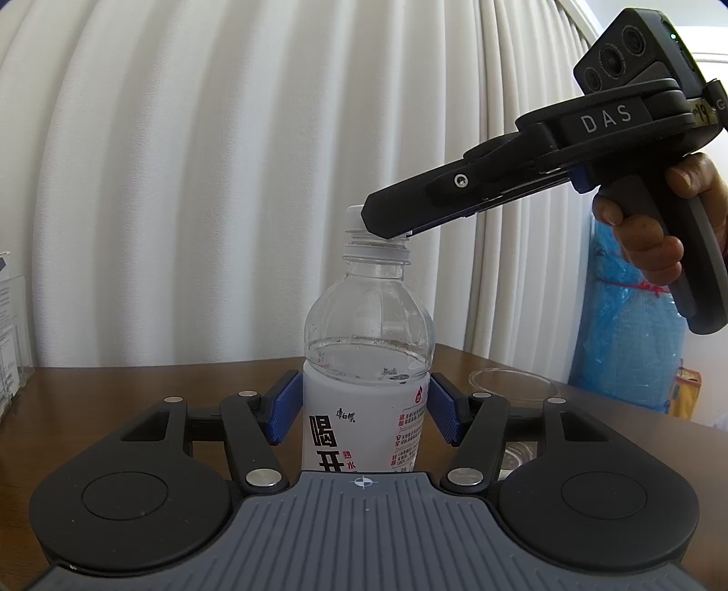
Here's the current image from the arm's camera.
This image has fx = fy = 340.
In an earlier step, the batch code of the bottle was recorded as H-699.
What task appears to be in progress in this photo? Handling a bottle's cap with grippers
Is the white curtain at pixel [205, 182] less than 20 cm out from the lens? No.
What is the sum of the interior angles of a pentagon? 540 degrees
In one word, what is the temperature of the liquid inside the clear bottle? Unknown
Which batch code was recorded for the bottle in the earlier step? H-699
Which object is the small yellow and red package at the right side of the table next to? The blue plastic bag
